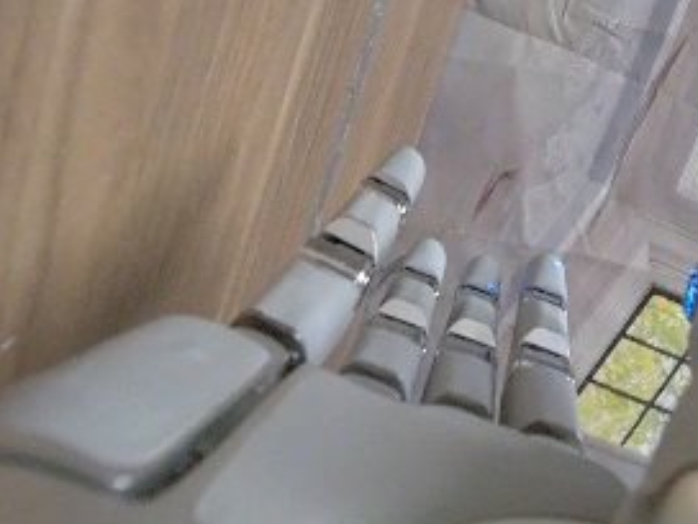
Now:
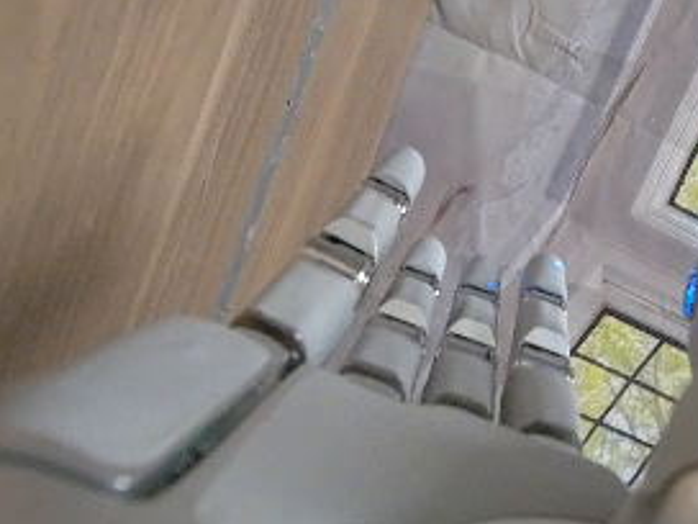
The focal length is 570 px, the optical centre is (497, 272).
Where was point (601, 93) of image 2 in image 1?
[642, 70]
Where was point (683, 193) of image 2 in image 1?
out of view
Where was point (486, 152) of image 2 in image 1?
[527, 136]
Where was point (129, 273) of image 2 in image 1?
[222, 260]
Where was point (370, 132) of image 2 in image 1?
[413, 122]
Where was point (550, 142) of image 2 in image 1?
[591, 122]
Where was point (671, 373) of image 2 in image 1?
out of view
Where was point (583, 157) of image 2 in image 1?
[625, 136]
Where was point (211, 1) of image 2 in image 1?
out of view
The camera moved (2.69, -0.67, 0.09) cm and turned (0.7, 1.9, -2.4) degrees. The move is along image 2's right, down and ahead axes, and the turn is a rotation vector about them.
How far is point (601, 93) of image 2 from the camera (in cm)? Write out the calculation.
Same point in image 1: (642, 70)
Lens distortion: small, but non-square pixels can throw off triangulation
Depth ≈ 55.9 cm
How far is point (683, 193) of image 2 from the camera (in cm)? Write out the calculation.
Same point in image 1: out of view, so can't triangulate
Depth ≈ 57.1 cm
